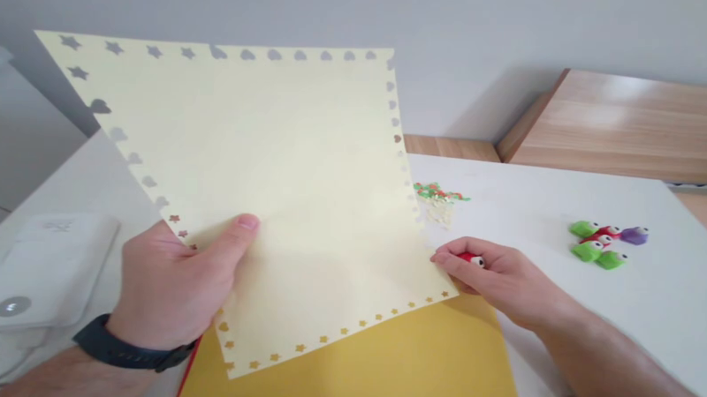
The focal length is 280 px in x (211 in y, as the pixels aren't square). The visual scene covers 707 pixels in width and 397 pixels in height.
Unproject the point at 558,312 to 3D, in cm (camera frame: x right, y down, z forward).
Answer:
(16.5, 12.0, 19.2)

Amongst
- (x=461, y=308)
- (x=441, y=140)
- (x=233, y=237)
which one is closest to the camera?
(x=233, y=237)

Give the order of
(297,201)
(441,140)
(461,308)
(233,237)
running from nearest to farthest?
(233,237)
(297,201)
(461,308)
(441,140)

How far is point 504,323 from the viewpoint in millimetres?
265

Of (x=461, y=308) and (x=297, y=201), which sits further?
(x=461, y=308)

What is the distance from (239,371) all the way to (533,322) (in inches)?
9.46

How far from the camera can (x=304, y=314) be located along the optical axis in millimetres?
209

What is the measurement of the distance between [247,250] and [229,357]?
0.104 m

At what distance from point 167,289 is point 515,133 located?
43.18 inches

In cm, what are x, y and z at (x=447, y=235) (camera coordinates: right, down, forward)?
(12.9, 6.7, 36.2)

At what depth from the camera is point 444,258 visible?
0.821 feet

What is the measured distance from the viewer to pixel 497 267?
9.23 inches

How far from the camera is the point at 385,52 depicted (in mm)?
250

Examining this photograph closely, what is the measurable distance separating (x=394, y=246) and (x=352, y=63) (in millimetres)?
200

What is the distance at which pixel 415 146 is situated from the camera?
3.285 feet

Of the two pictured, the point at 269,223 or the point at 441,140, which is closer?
the point at 269,223

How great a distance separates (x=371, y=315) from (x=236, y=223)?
153mm

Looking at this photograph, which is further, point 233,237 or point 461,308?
point 461,308

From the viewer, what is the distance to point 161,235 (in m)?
0.200

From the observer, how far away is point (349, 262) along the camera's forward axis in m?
0.239

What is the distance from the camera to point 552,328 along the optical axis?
0.195 metres

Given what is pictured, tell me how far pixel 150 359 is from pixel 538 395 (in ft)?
1.094

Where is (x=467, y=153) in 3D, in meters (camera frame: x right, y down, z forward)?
(0.403, -0.203, 0.999)
